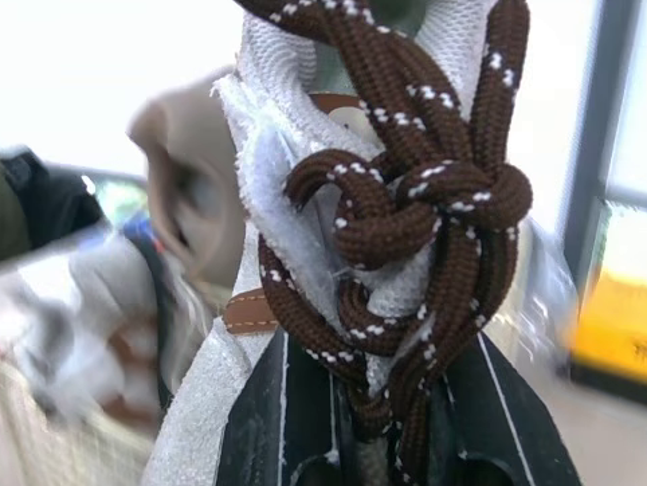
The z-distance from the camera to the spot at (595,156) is 61.1 cm.
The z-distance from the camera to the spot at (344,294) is 6.9 cm.
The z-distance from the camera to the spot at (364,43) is 6.3 cm.
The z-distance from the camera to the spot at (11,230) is 87.6 cm.
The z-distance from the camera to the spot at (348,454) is 6.3 cm.
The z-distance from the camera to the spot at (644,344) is 44.1 cm.
